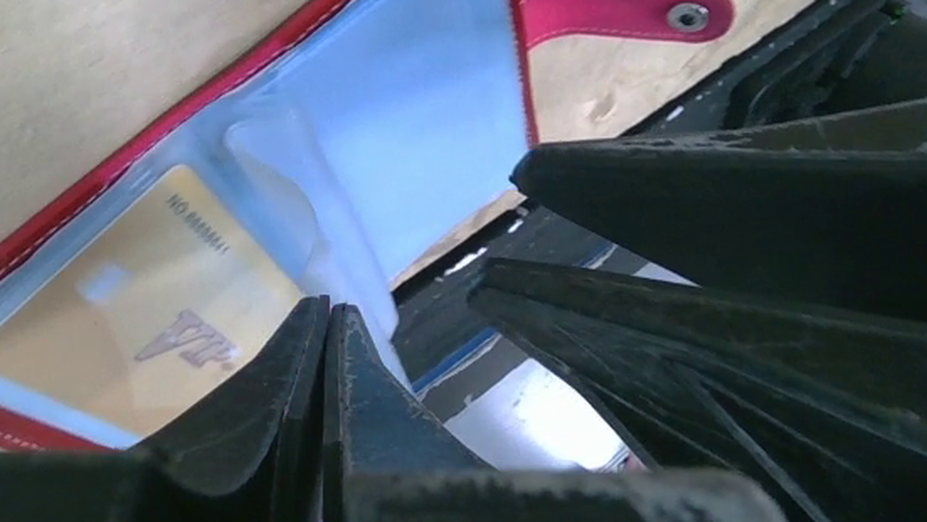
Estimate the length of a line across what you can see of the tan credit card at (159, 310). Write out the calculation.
Actual span ~ 5.5 cm
Opposite edges: (60, 401), (246, 231)
Span in pixels = sqrt((246 - 60)**2 + (401 - 231)**2) = 252 px
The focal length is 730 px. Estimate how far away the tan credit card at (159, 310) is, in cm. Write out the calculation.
Depth = focal length * actual span / span in pixels = 730 * 5.5 / 252 = 15.9 cm
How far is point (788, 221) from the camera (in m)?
0.12
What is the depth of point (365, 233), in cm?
20.2
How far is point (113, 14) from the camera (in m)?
0.12
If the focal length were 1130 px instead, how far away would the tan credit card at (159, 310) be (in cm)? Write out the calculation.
Depth = focal length * actual span / span in pixels = 1130 * 5.5 / 252 = 24.7 cm
